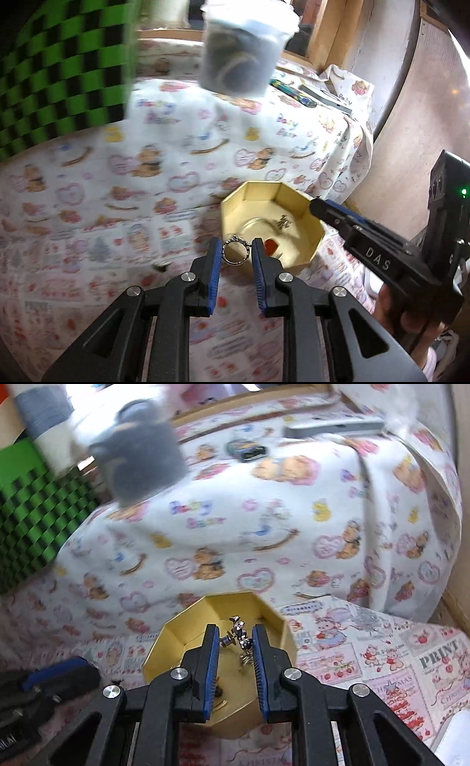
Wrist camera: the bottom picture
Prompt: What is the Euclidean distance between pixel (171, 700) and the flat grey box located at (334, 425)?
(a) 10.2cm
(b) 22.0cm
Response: (b)

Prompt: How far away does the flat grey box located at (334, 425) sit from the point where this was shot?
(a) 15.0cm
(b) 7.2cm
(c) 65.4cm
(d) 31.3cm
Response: (a)

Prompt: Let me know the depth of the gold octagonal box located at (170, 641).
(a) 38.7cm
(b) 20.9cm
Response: (b)

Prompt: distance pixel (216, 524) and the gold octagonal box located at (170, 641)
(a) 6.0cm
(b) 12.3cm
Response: (b)

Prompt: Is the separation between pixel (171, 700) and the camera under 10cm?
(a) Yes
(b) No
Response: (a)

